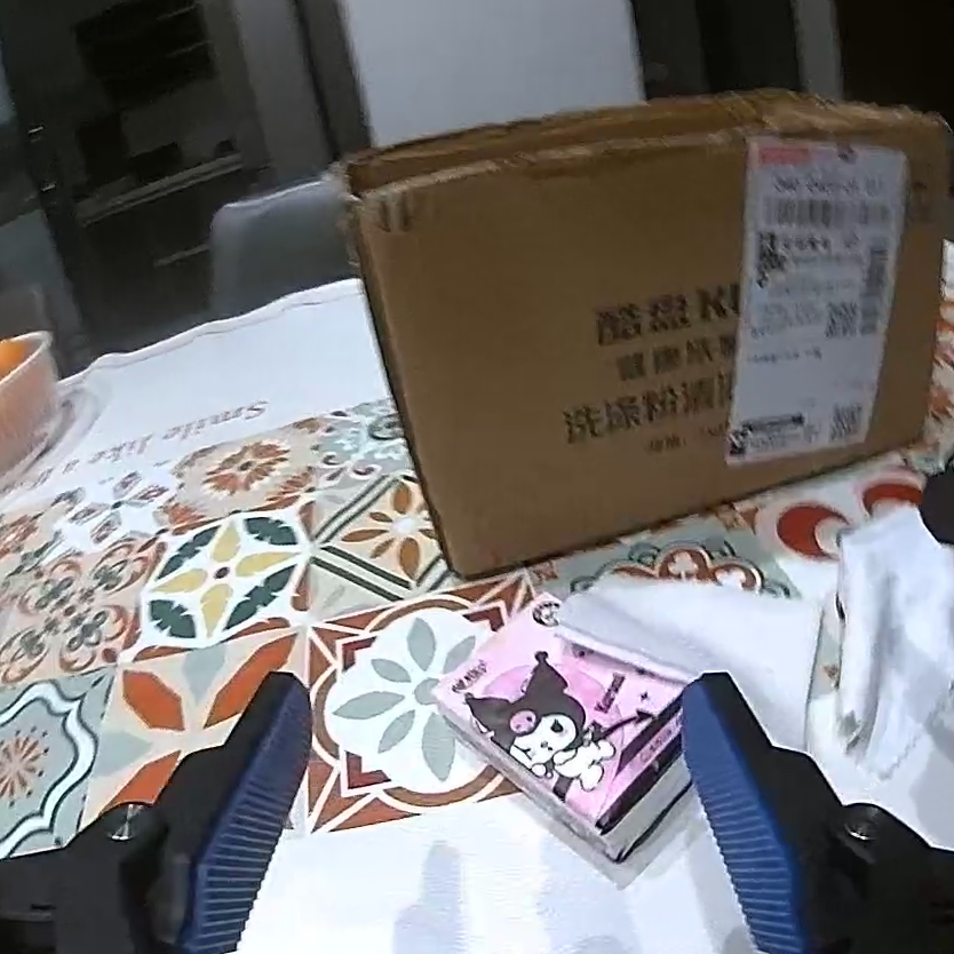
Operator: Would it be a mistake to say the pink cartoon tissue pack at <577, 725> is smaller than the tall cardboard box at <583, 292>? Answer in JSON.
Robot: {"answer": "no"}
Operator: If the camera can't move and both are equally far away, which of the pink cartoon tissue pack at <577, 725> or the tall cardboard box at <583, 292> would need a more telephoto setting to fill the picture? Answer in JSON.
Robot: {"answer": "the pink cartoon tissue pack"}
